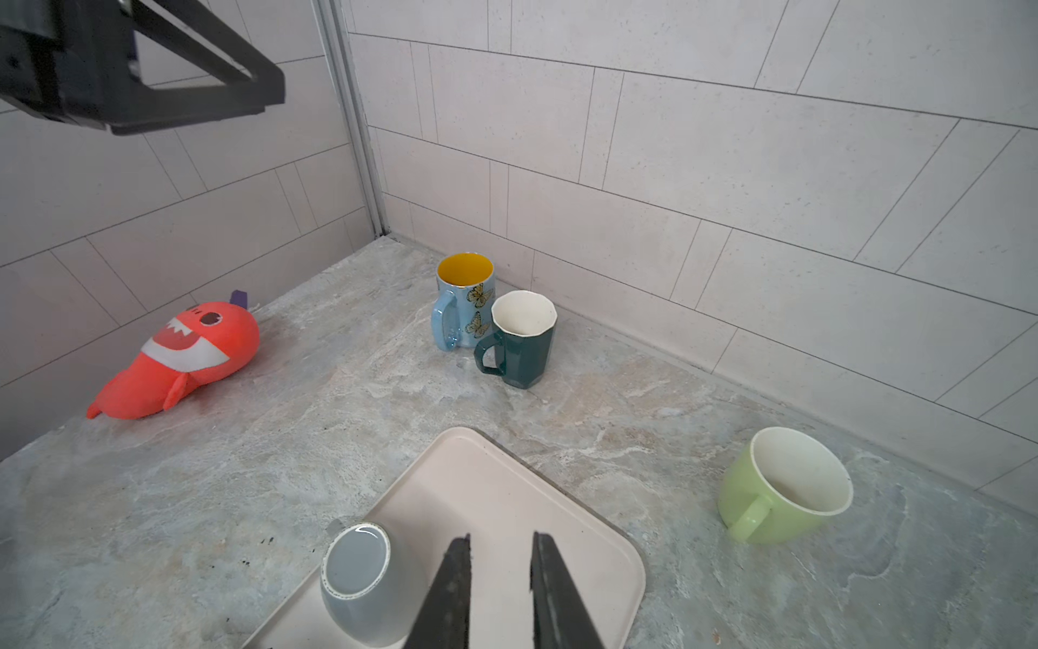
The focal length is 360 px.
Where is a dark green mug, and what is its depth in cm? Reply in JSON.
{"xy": [524, 314], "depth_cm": 50.1}
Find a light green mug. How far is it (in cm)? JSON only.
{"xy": [802, 485], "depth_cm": 36.1}
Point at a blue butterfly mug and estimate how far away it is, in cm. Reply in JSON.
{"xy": [463, 320], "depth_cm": 53.5}
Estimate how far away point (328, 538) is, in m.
0.391
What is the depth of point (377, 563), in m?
0.282
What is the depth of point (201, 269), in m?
0.607
